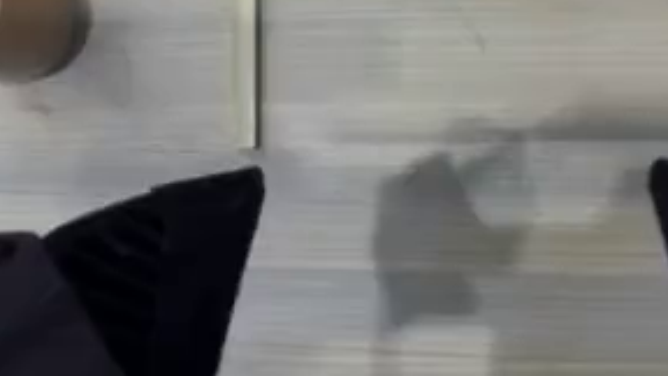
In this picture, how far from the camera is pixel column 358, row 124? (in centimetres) 37.6
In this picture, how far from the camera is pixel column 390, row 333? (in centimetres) 37.7
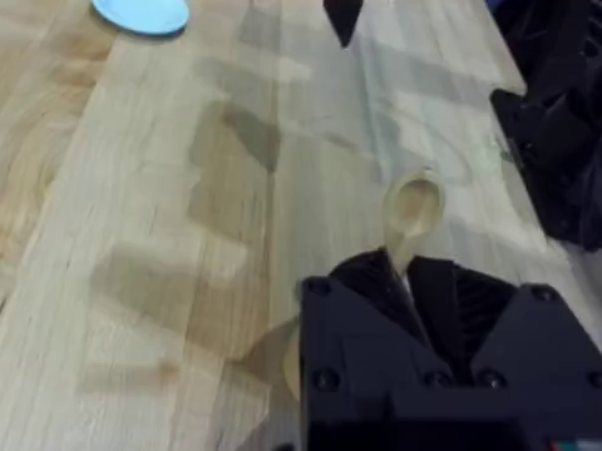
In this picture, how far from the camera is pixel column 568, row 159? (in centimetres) 42.1
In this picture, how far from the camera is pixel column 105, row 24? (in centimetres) 37.5
